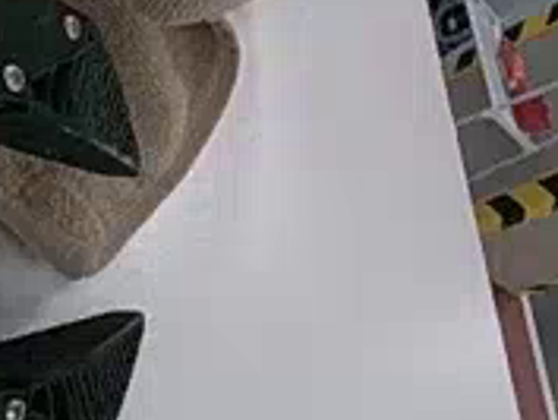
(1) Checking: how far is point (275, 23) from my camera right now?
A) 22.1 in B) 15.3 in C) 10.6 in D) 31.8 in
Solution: B
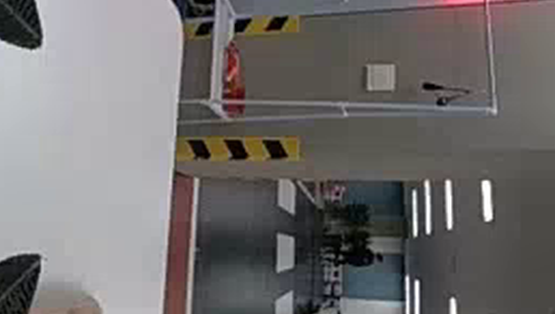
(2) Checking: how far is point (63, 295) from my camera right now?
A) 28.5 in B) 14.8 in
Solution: B
